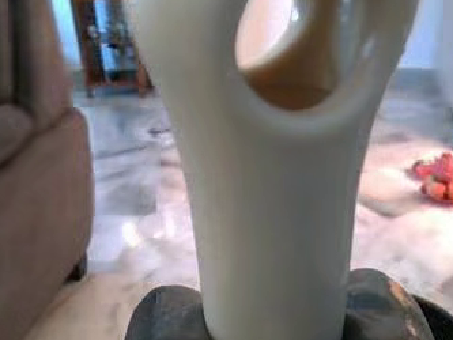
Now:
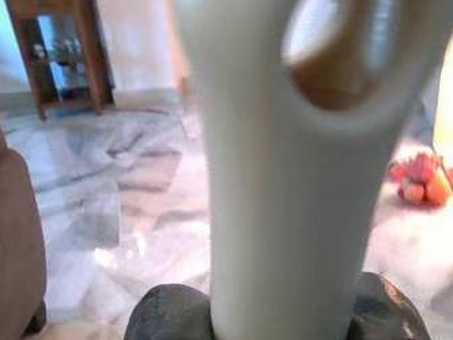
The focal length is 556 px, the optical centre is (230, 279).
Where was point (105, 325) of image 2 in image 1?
[139, 279]
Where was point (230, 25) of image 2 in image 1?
moved
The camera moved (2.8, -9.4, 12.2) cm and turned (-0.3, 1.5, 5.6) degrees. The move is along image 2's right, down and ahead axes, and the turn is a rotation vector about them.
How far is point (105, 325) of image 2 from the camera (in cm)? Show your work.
Match in image 1: (139, 279)
Lens distortion: small
Without the rotation = (139, 279) rotated by (0.3, -1.5, -5.6) degrees = (124, 286)
Disparity in y = 286 − 325 = -39 px
Pixels from centre = 286 − 279 = 7 px
Depth = (focal length × move down − pixels from centre × move ahead) ÷ disparity = (556 × (-9.4) − 7 × 12.2) ÷ (-39) = (-5226.4 − 85.4) ÷ (-39) = -5311.8 ÷ (-39) = 136.2 cm
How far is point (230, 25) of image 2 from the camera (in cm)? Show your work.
Match in image 1: it moved, so can't triangulate
Depth by eye ≈ 8.4 cm
